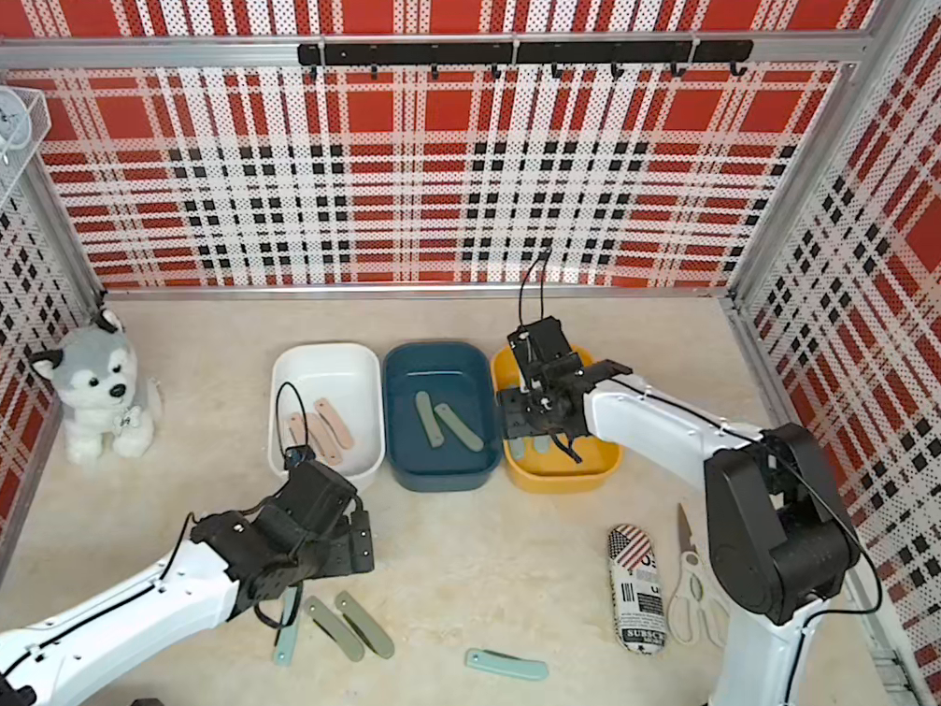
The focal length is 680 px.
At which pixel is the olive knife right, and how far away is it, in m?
(474, 440), 1.030 m
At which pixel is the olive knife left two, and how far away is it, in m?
(382, 645), 0.845 m
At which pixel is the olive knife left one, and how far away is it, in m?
(347, 641), 0.852 m
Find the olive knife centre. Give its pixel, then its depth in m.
(423, 402), 1.076 m
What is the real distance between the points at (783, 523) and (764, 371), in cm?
76.3
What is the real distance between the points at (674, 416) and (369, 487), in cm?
48.3
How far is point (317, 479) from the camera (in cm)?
64.9
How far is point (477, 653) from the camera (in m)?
0.840
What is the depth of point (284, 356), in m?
1.060
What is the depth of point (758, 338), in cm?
122.6
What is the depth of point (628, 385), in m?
0.668
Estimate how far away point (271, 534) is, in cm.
65.1
